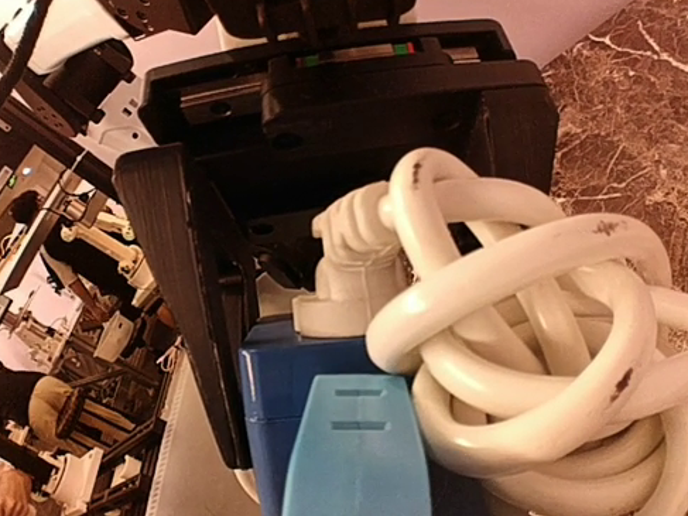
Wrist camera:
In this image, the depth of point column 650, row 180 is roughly 328 millimeters.
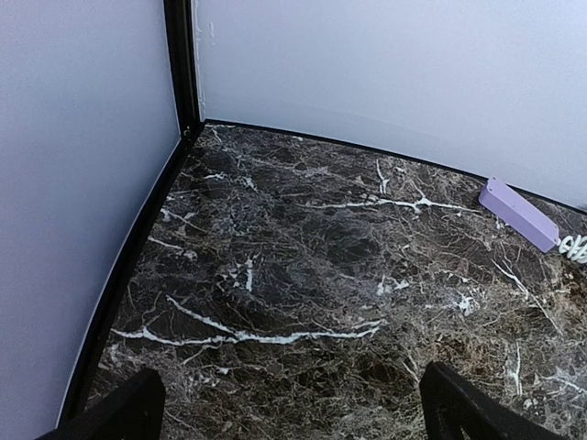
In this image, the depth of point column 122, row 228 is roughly 367 millimeters.
